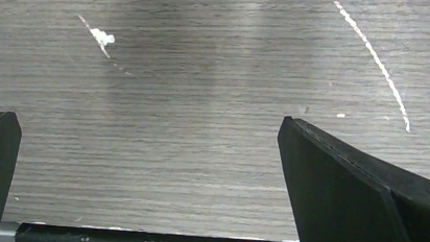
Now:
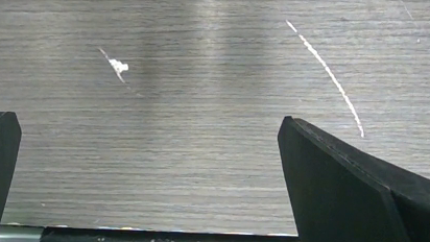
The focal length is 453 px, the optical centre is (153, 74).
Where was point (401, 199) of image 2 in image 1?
on the gripper
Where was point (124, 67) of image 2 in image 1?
[110, 39]
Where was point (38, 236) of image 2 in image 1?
[12, 233]
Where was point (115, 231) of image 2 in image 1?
[101, 230]
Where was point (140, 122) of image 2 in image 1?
[129, 107]
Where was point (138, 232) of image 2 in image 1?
[128, 232]
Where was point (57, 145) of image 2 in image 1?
[31, 131]
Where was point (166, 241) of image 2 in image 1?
out of view
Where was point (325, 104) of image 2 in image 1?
[362, 90]
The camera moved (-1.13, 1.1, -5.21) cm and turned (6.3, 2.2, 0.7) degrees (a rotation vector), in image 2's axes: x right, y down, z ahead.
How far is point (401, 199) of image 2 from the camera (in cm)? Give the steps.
Same point in image 1: it moves with the camera, so can't triangulate
Depth ≈ 7.8 cm
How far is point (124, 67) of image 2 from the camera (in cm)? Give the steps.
Same point in image 1: (110, 39)
Lens distortion: small
Corrected for the turn = (110, 39) rotated by (-6.3, -2.2, -0.7) degrees = (92, 89)
Disparity in x = 92 − 124 = -32 px
Pixels from centre = 92 − 153 = -61 px
Depth = (focal length × move right − pixels from centre × move ahead) / disparity = (453 × (-1.13) − (-61) × (-5.21)) / (-32) = (-511.89 − 317.81) / (-32) = -829.7 / (-32) = 25.9 cm
